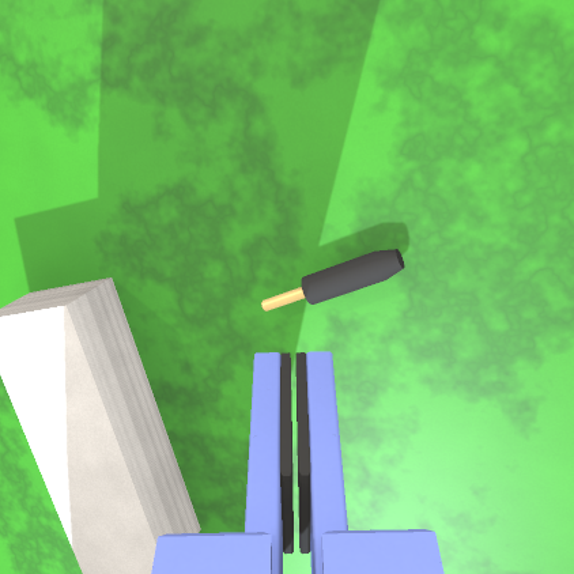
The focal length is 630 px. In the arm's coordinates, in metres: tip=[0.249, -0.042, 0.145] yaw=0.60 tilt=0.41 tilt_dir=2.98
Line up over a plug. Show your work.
Plug: at (342, 279)
Spot straight below the gripper: (372, 255)
Offset right in the image: about -0.009 m
Offset up in the image: about -0.008 m
Image right, in the arm's axes = (cos(yaw), sin(yaw)) = (cos(0.60), sin(0.60)) = (0.825, 0.565)
Image up, in the arm's axes = (-sin(yaw), cos(yaw)) = (-0.565, 0.825)
Move = offset right * image right + offset up * image up = -0.009 * (0.825, 0.565) + (-0.008) * (-0.565, 0.825) = (-0.003, -0.012) m
Goal = tip + move = (0.249, -0.042) + (-0.003, -0.012) = (0.246, -0.054) m
Distance to move = sqrt((-0.003)^2 + (-0.012)^2) = 0.012 m
Lined up before the move (within 0.02 m)? 0.012 < 0.02, so yes
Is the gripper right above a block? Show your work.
Block: at (91, 425)
Spot straight below the gripper: (372, 255)
Offset right in the image: about -0.098 m
Offset up in the image: about -0.067 m
Image right, in the arm's axes = (cos(yaw), sin(yaw)) = (cos(0.60), sin(0.60)) = (0.825, 0.565)
Image up, in the arm's axes = (-sin(yaw), cos(yaw)) = (-0.565, 0.825)
Move = offset right * image right + offset up * image up = -0.098 * (0.825, 0.565) + (-0.067) * (-0.565, 0.825) = (-0.043, -0.111) m
Goal = tip + move = (0.249, -0.042) + (-0.043, -0.111) = (0.206, -0.153) m
Distance to move = sqrt((-0.043)^2 + (-0.111)^2) = 0.119 m
Lined up (within 0.02 m)? 0.119 >= 0.02, so no
